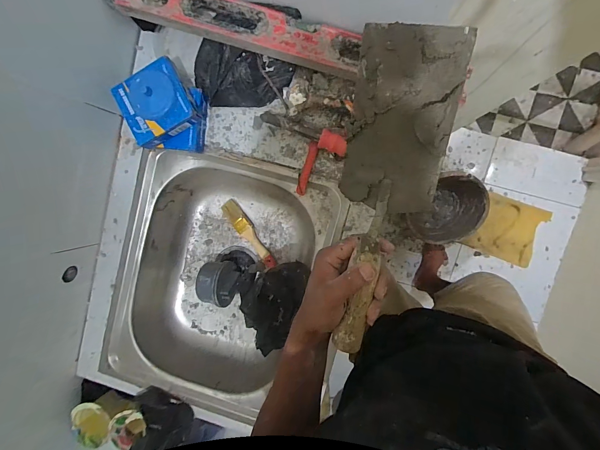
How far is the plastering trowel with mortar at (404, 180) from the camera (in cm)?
33.5
